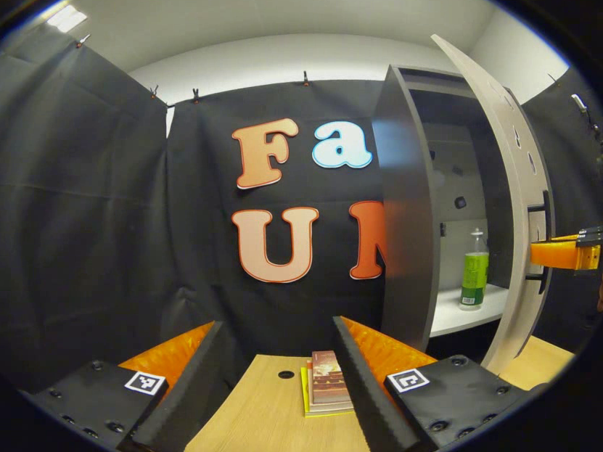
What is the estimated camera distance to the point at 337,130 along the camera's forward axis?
2.620ft

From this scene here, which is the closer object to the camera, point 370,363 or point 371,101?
point 370,363

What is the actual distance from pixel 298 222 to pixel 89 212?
65.8cm

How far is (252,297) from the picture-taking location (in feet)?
2.67

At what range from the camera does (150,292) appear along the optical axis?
635 millimetres

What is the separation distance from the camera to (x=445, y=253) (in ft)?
1.99

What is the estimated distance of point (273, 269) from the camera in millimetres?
784

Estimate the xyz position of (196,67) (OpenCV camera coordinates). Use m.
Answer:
(-0.856, -1.545, 1.376)

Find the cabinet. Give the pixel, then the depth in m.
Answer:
(403, 223), 0.517 m

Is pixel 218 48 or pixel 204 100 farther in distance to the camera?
pixel 218 48

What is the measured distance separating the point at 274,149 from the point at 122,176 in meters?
0.56

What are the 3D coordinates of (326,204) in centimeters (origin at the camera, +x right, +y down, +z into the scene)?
(8.3, -8.1, 76.6)

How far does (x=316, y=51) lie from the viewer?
4.563ft

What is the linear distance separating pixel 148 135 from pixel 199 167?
0.904ft

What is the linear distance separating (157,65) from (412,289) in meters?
2.63

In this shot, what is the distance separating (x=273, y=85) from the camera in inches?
33.37

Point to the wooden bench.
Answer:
(256, 433)

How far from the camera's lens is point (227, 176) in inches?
31.95

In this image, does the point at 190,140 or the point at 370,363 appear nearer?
the point at 370,363
